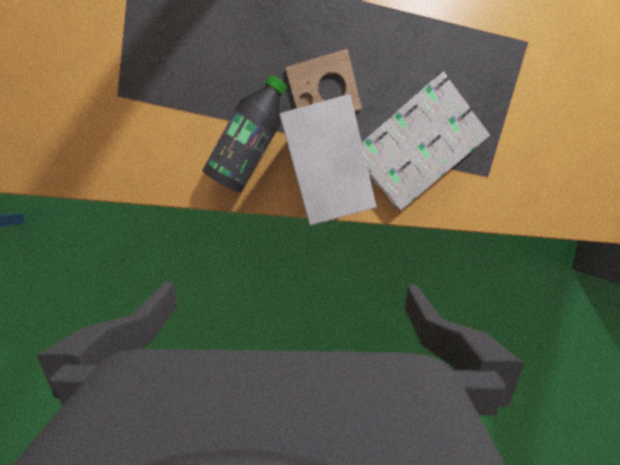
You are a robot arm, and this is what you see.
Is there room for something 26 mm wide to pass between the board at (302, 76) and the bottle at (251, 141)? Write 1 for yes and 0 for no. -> 0
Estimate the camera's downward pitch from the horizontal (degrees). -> 80 deg
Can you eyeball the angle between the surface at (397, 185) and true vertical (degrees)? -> 90 deg
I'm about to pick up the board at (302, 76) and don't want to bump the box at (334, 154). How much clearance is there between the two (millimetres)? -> 11 mm
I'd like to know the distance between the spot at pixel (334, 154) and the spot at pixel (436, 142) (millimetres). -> 232 mm
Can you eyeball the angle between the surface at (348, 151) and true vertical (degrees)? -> 90 deg
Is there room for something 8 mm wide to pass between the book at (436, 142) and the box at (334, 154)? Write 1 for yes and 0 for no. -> 1
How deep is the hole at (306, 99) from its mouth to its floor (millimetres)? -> 10 mm
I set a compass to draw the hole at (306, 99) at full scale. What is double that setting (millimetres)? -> 22 mm
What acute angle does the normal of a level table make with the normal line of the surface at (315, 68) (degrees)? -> 0 deg
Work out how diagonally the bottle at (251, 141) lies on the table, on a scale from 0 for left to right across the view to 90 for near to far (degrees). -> 58 deg
